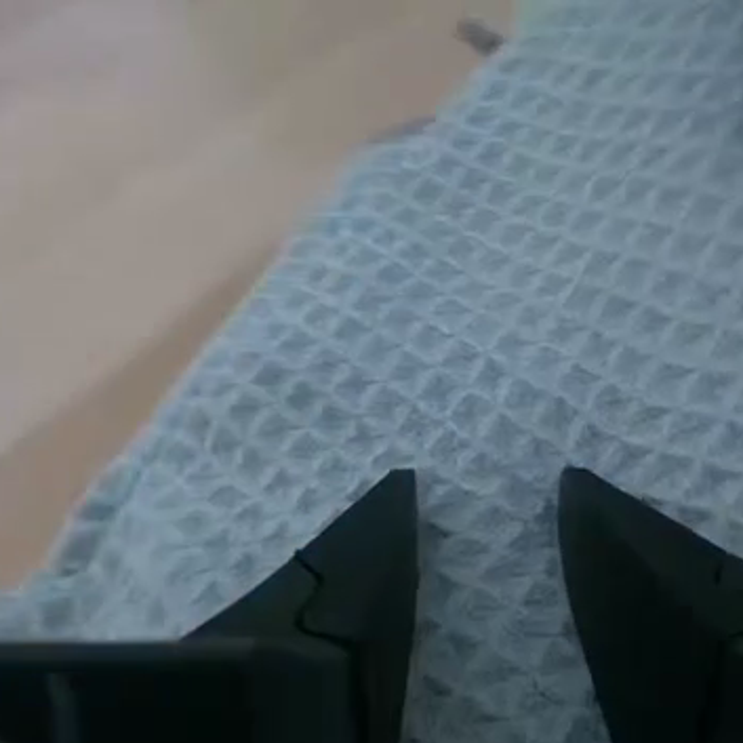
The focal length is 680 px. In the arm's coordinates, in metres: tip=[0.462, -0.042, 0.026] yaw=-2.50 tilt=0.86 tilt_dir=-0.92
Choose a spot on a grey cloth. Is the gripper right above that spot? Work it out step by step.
Grey cloth: pixel (565, 293)
Where the gripper would land: (491, 504)
Offset right in the picture ≈ 0.016 m
Offset up in the picture ≈ 0.039 m
Picture right, in the arm's axes = (cos(yaw), sin(yaw)) = (cos(-2.50), sin(-2.50)) = (-0.801, -0.598)
Picture up, in the arm's axes = (-sin(yaw), cos(yaw)) = (0.598, -0.801)
Move = offset right × picture right + offset up × picture up = 0.016 × (-0.801, -0.598) + 0.039 × (0.598, -0.801) = (0.011, -0.041) m
Goal = tip + move = (0.462, -0.042) + (0.011, -0.041) = (0.473, -0.083) m
Length of the move = √(0.011² + (-0.041)²) = 0.042 m
Lined up (within 0.02 m)? 0.042 ≥ 0.02, so no
